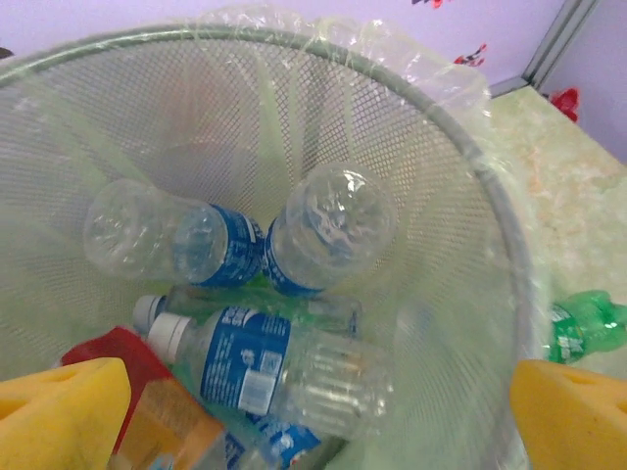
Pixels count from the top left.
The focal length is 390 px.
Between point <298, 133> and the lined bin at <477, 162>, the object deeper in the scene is point <298, 133>.
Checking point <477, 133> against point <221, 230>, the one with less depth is point <477, 133>.
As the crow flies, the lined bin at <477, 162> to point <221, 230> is 17 cm.
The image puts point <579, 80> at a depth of 64 cm.
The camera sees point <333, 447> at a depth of 32 cm.
